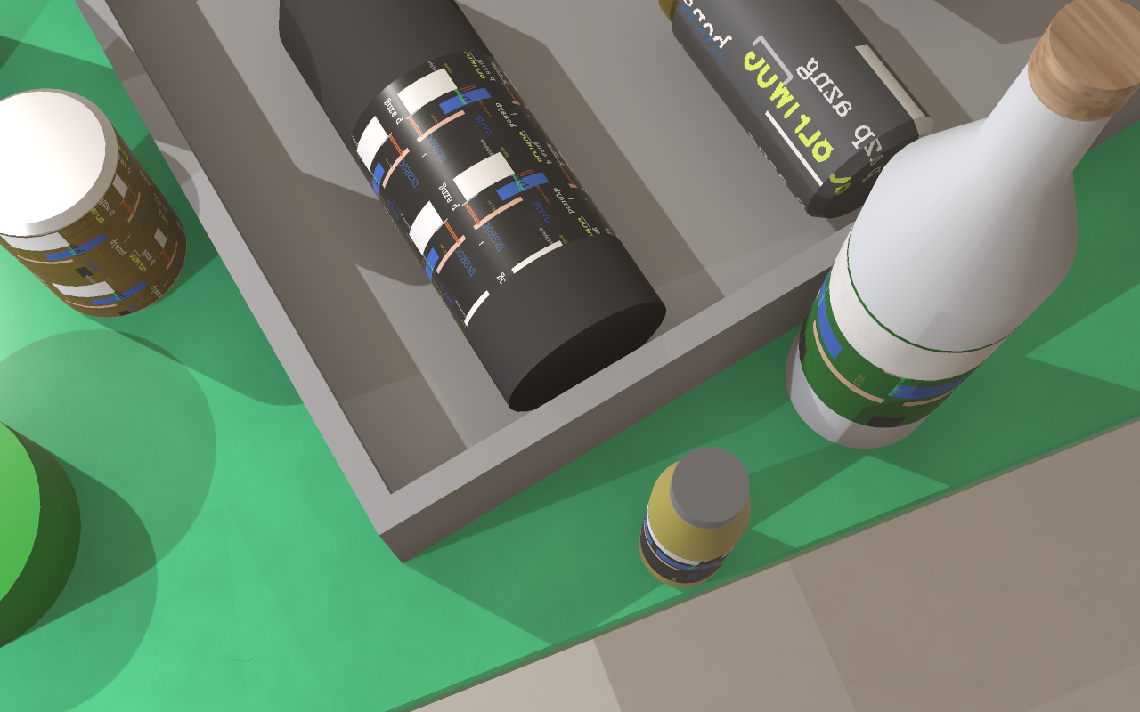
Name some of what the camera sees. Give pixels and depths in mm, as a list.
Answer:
- can (83, 206): 531 mm

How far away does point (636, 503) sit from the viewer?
597 millimetres

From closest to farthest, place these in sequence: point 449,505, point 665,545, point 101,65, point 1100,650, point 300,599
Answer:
point 665,545, point 449,505, point 300,599, point 101,65, point 1100,650

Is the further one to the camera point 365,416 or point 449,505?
point 365,416

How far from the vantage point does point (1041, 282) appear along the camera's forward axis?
42.3 cm

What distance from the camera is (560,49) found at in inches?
26.68

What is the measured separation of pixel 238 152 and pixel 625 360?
0.262 metres

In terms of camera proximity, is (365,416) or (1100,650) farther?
(1100,650)

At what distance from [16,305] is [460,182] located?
25.7 cm

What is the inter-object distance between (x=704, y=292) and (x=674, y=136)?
0.093 m

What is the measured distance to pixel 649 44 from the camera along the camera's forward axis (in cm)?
67.8

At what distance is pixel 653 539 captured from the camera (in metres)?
0.521

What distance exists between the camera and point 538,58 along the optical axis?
26.61 inches

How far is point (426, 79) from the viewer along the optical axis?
1.873ft

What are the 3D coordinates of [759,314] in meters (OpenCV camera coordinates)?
(0.088, -0.019, 0.559)

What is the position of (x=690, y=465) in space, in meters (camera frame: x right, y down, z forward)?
(0.047, 0.042, 0.468)

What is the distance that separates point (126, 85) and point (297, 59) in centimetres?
8.4

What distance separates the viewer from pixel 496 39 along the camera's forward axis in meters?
0.680
